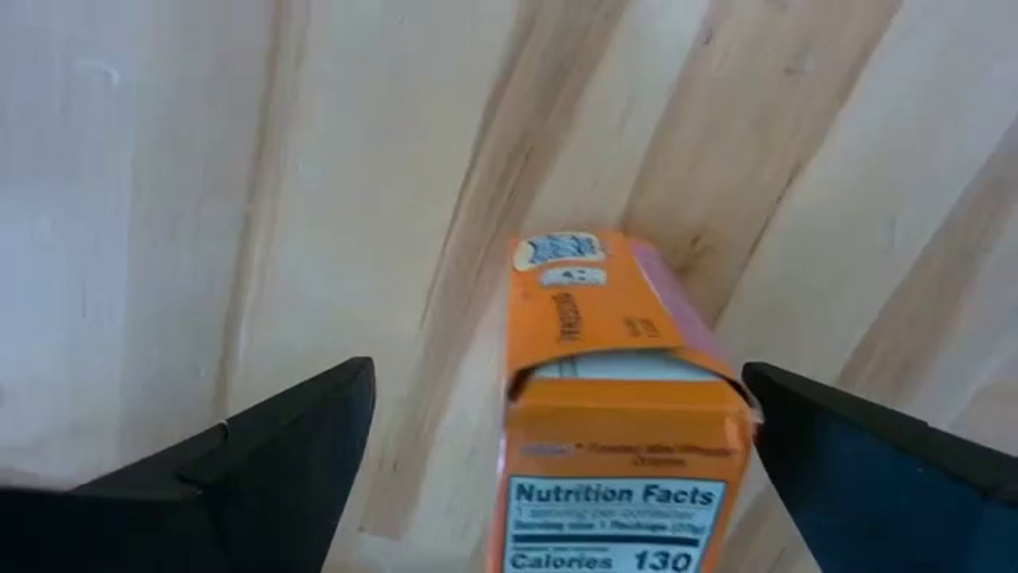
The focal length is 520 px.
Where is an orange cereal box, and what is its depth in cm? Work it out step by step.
Position in the image: (630, 420)
Endpoints: (506, 399), (759, 418)
Size in the image = sqrt((759 - 506)^2 + (418 - 399)^2) = 254 px
True size ≈ 4.0 cm
Distance from the camera = focal length * true size / size in the image = 520 * 4.0 / 254 = 8.2 cm
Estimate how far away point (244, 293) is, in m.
0.152
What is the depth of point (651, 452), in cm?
8.1
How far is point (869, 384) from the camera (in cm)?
16.3
